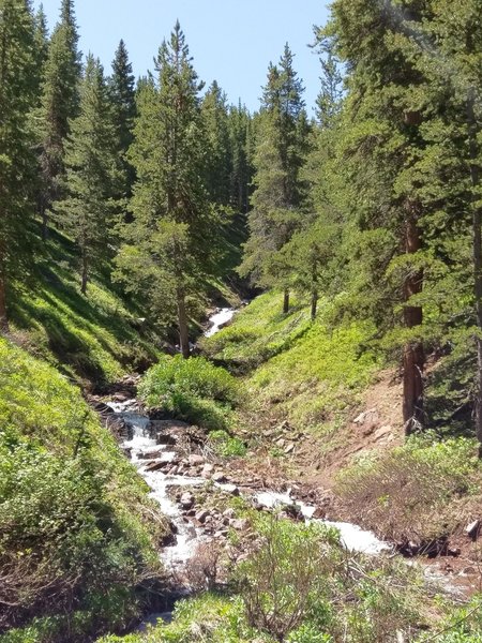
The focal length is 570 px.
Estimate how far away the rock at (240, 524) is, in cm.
1096.9
